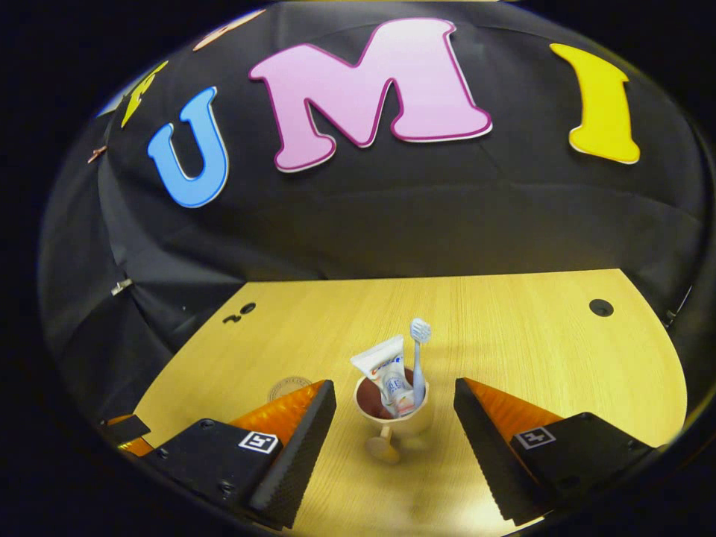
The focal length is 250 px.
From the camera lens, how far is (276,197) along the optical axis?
0.47m

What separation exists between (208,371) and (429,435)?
1.620ft

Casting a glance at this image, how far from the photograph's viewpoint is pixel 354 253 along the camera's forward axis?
547mm

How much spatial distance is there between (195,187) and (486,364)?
73.2 centimetres

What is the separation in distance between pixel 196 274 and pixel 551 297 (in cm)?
103.1

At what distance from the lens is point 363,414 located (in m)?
0.20

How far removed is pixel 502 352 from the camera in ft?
0.99

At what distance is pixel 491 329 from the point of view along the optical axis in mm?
352

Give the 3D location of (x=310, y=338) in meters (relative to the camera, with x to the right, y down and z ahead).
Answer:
(-0.101, 0.161, 0.472)

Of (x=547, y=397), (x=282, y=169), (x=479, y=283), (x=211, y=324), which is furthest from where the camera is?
(x=211, y=324)

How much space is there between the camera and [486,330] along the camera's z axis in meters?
0.35

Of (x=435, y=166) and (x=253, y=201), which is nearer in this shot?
(x=435, y=166)

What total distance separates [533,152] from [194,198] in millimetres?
741

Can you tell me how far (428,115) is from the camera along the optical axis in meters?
0.29

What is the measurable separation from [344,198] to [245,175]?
0.746 ft

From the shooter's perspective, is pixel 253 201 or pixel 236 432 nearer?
pixel 236 432

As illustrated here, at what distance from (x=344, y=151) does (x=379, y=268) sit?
12.15 inches

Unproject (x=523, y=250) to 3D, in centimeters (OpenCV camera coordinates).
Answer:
(33.7, -4.6, 41.0)

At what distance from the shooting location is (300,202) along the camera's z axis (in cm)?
46.5

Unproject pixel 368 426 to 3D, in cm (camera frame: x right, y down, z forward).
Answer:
(0.5, 24.4, 26.2)

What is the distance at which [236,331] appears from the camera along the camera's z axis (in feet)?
1.84

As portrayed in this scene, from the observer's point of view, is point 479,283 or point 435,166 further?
point 479,283

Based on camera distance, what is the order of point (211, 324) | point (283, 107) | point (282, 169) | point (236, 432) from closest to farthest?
point (236, 432), point (283, 107), point (282, 169), point (211, 324)
